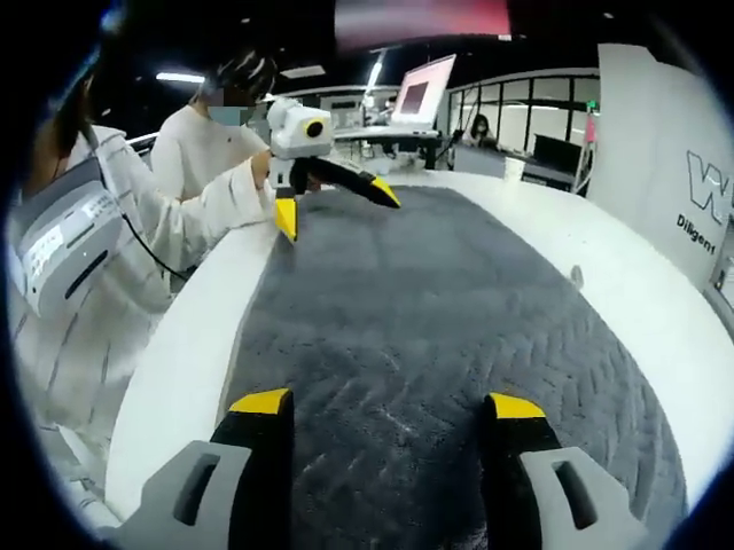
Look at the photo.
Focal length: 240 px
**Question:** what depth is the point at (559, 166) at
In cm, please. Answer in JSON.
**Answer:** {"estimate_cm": 216.4}

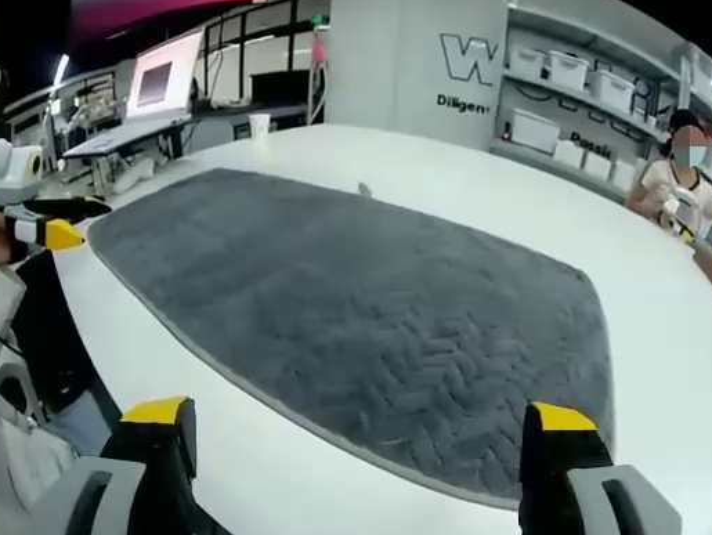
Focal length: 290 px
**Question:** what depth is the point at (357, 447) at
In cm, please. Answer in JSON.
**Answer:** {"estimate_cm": 14.5}

